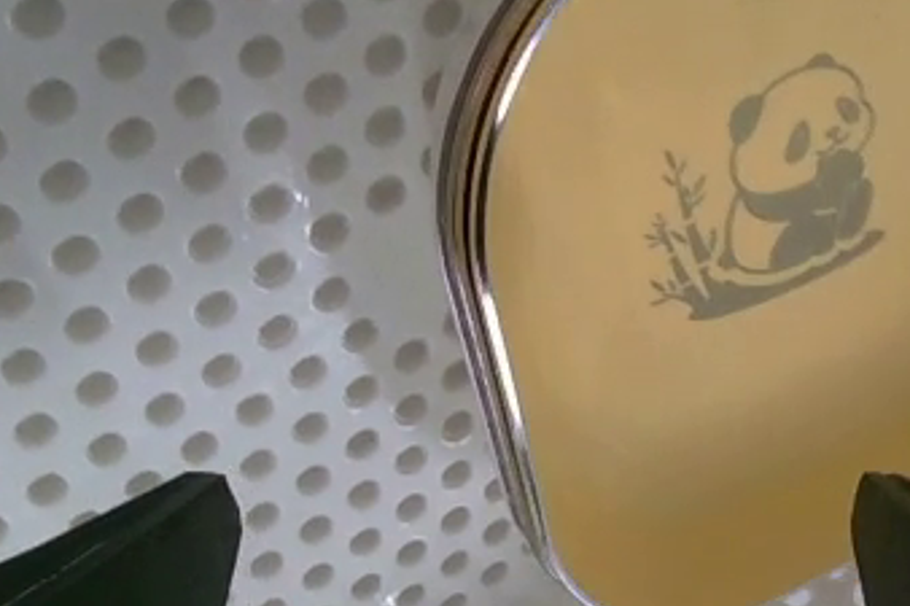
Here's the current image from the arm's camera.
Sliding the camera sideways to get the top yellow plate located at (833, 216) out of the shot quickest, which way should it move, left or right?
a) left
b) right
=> a
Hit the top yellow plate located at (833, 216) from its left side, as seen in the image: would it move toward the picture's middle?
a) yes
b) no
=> b
